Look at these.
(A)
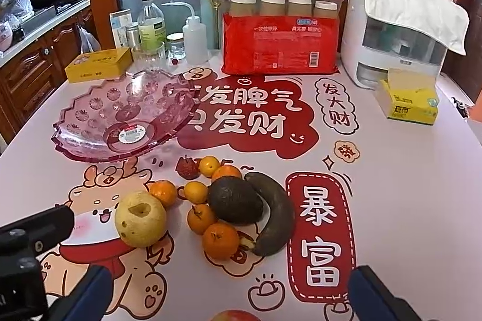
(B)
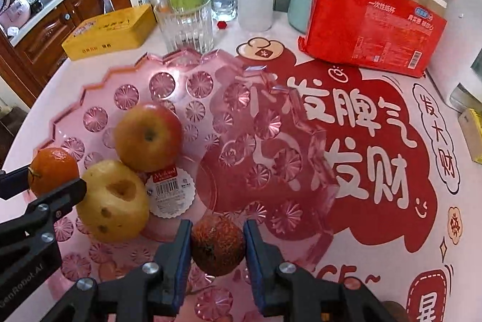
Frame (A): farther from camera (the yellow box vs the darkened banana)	the yellow box
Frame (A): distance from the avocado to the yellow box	58.4 cm
